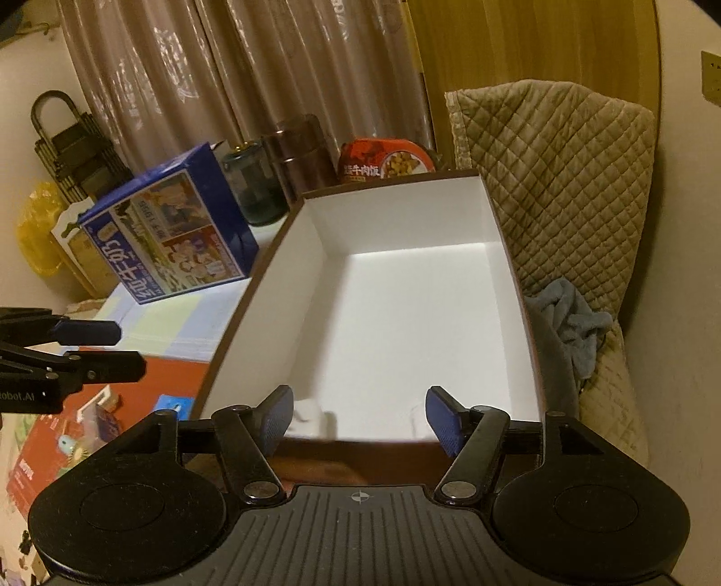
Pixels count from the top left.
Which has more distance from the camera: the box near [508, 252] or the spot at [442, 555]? box near [508, 252]
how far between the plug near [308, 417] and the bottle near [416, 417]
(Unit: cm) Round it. 11
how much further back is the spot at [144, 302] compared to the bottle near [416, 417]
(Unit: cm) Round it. 28
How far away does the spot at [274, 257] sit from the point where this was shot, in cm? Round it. 37
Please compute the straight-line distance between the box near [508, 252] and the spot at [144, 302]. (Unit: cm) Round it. 65
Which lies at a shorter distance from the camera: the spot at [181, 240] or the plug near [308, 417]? plug near [308, 417]
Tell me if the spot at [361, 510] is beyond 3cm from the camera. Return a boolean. True
